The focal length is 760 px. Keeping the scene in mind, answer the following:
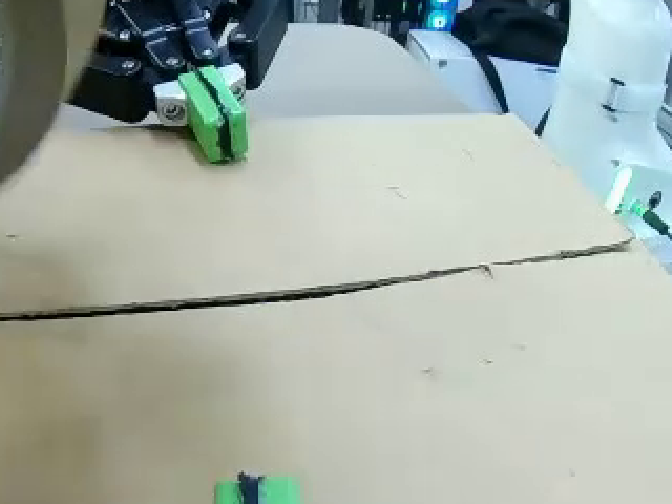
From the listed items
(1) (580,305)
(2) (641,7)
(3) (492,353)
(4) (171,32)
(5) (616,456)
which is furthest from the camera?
(2) (641,7)

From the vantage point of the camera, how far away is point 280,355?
0.210m

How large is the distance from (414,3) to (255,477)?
7.328 ft

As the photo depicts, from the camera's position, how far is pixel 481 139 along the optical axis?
13.72 inches

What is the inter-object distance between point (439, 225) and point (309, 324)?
0.080m

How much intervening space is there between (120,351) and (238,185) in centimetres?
10.0

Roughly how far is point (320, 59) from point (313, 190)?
1.501 ft

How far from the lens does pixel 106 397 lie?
18.7 centimetres

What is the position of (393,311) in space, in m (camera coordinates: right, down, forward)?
(0.018, 0.018, 0.233)

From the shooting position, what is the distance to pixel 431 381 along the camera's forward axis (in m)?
0.210

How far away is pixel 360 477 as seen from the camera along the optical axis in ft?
0.586

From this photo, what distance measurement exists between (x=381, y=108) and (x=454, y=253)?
38.8cm

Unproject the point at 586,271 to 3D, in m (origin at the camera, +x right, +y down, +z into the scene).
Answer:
(0.092, 0.006, 0.267)

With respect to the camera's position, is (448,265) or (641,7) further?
(641,7)

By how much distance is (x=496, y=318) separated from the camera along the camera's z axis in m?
0.238

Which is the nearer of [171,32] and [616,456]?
[616,456]

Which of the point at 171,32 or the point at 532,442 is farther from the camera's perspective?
the point at 171,32

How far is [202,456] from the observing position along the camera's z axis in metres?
0.176

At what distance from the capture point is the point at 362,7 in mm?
2196

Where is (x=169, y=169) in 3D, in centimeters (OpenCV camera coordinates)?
(-6.5, -3.3, 29.1)

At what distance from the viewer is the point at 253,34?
1.077ft

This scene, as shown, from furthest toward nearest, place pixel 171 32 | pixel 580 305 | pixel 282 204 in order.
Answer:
pixel 171 32
pixel 282 204
pixel 580 305

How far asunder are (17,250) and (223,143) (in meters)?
0.095
